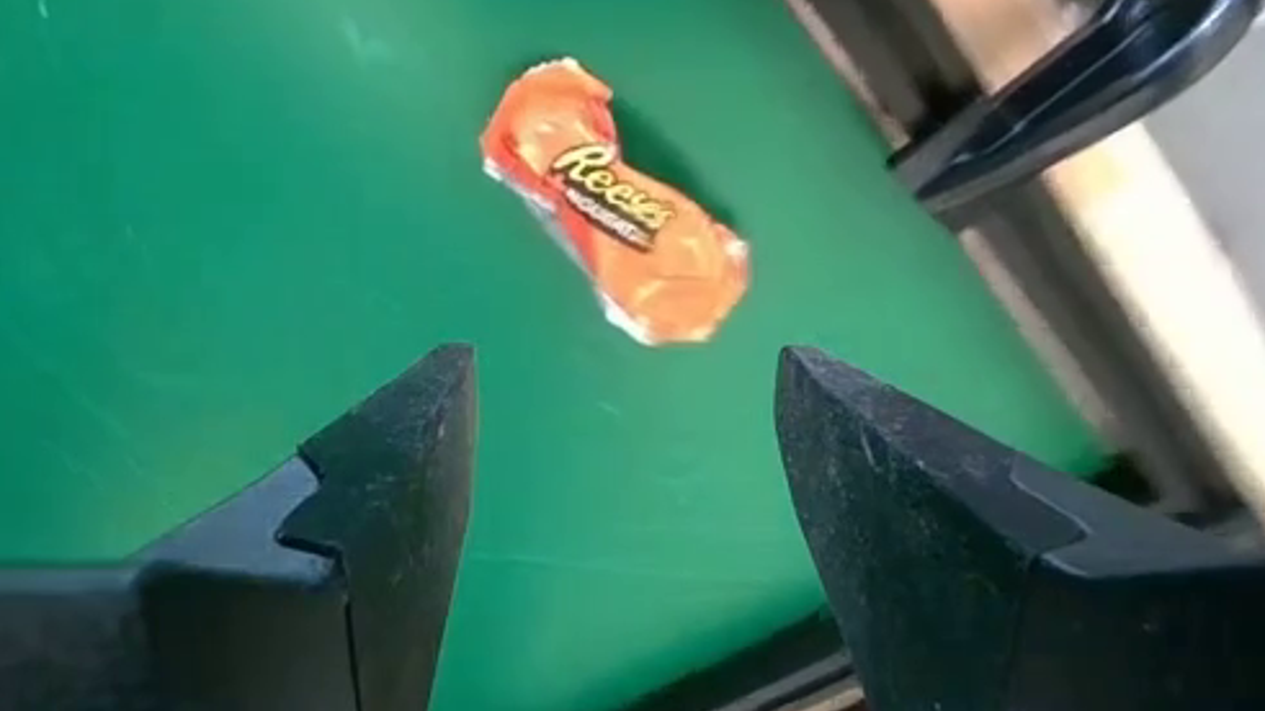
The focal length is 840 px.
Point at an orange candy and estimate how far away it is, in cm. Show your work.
Location: (614, 240)
Edges: (506, 88), (718, 327)
Apparent size = √((718 - 506)² + (327 - 88)²) = 319 px
True size ≈ 7.8 cm
Distance from the camera = focal length × true size / apparent size = 840 × 7.8 / 319 = 20.5 cm
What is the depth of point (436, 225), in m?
0.223
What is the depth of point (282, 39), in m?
0.201
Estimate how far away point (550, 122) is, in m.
0.193
